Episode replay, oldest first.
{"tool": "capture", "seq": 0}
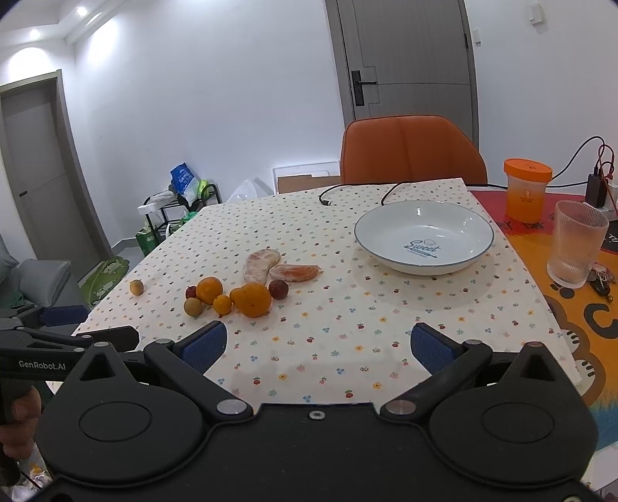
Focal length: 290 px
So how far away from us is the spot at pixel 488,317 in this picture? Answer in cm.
28.5 cm
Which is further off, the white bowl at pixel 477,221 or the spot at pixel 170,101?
the spot at pixel 170,101
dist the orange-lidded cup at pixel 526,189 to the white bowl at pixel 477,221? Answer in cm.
14.8 cm
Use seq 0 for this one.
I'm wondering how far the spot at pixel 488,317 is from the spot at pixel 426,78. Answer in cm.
176.3 cm
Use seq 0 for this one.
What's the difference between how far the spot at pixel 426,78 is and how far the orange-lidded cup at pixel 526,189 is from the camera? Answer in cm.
106.4 cm
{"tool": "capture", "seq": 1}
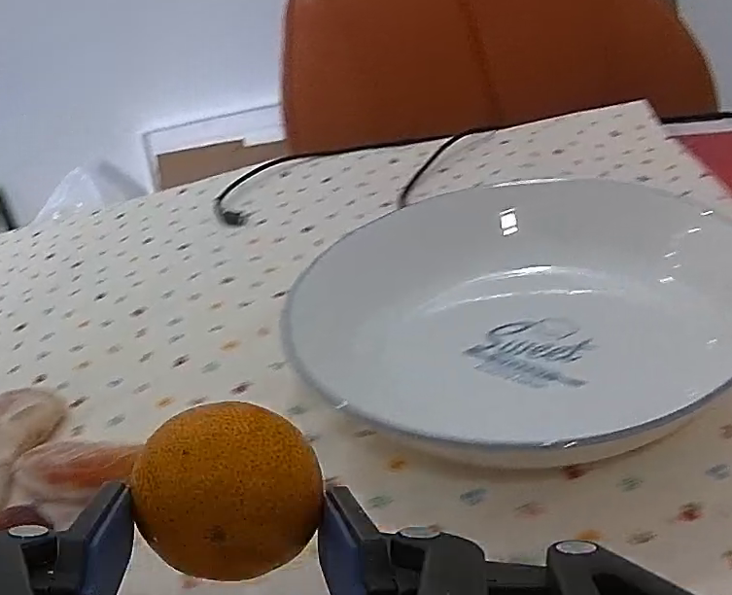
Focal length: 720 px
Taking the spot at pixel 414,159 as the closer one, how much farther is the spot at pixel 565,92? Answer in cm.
18.0 cm
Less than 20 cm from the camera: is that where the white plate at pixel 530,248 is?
no
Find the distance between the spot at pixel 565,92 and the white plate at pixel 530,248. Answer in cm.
44.9 cm
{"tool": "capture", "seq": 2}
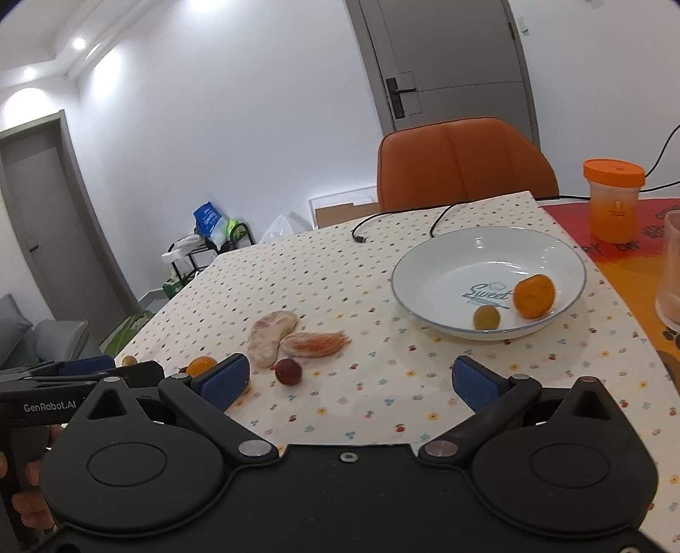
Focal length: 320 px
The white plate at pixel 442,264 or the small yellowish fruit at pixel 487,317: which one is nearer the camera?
the small yellowish fruit
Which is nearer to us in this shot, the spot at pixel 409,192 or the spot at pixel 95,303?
the spot at pixel 409,192
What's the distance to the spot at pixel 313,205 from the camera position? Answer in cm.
191.1 cm
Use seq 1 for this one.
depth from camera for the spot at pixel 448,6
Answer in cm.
73.5 cm
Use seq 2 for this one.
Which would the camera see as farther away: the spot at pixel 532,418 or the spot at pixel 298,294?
the spot at pixel 298,294
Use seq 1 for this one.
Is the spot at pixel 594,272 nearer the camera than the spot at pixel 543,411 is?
no
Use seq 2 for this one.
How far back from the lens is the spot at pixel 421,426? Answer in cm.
21.7 cm
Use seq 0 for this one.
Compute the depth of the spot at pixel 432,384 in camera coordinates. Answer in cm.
6.5 cm
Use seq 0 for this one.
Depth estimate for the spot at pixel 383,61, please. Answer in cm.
147.9 cm
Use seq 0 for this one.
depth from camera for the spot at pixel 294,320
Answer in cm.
33.3 cm
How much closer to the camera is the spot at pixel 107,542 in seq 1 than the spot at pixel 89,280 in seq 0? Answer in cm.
199.9 cm
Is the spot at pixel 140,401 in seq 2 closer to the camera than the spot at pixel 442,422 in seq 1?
yes
